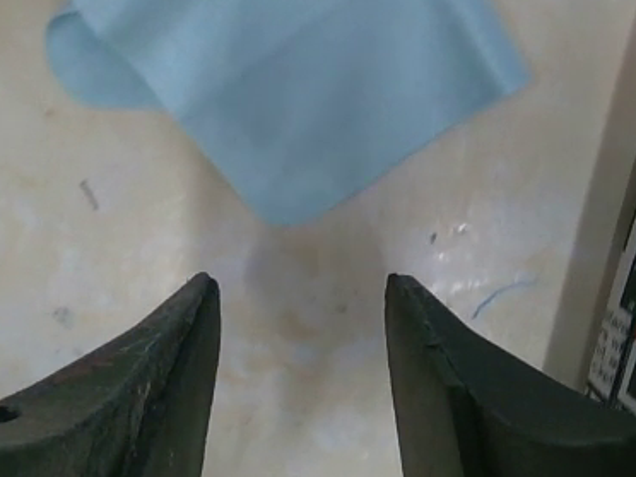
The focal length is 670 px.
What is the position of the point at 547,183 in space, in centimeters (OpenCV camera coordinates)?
(5.6, -1.3, 16.2)

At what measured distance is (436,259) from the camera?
0.543 ft

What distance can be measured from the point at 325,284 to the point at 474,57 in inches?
2.53

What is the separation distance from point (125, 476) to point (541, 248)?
12.1cm

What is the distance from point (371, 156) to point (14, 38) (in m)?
0.09

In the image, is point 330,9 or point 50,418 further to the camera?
point 330,9

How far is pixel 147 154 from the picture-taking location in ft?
0.52

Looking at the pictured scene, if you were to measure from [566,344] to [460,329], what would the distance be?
2.91 inches

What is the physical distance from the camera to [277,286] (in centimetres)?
16.6

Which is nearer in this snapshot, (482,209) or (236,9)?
(236,9)

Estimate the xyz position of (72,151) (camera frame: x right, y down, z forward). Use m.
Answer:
(-0.058, -0.021, 0.158)

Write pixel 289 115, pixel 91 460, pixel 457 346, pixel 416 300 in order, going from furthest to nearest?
pixel 289 115, pixel 416 300, pixel 457 346, pixel 91 460

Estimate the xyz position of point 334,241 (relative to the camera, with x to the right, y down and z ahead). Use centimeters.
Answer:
(0.4, 0.1, 16.4)

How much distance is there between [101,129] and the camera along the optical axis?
0.515 ft

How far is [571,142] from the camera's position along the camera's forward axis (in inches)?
6.32

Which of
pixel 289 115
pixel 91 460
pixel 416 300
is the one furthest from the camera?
pixel 289 115

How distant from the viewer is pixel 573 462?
0.05 metres

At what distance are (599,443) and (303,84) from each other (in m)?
0.12

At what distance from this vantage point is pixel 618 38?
15.6 centimetres

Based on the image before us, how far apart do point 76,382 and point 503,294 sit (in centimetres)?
11.1

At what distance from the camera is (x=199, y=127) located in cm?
15.3

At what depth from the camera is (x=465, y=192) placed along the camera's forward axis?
0.533 ft

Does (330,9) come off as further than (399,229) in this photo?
No
